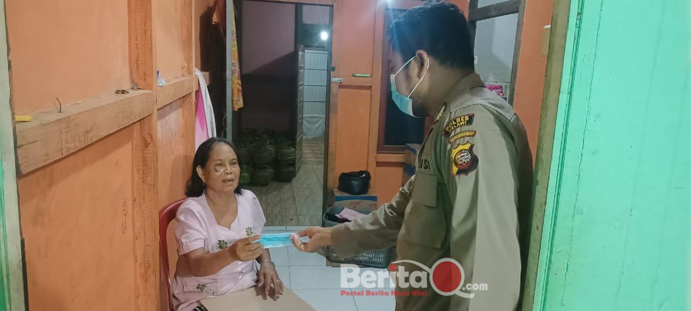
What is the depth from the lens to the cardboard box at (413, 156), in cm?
431.2
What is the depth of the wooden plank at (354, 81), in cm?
426.6
